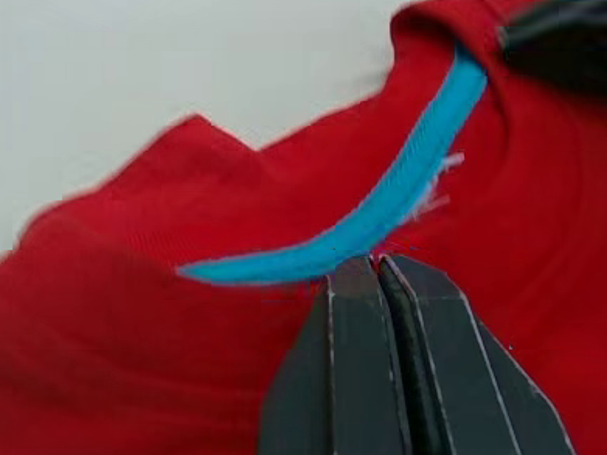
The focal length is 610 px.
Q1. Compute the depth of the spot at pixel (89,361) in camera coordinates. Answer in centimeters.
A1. 10cm

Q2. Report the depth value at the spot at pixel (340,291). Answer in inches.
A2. 3in

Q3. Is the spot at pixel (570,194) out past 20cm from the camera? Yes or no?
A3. no

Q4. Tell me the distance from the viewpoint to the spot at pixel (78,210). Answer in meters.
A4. 0.12m

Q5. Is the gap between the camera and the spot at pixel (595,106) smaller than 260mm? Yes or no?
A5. yes

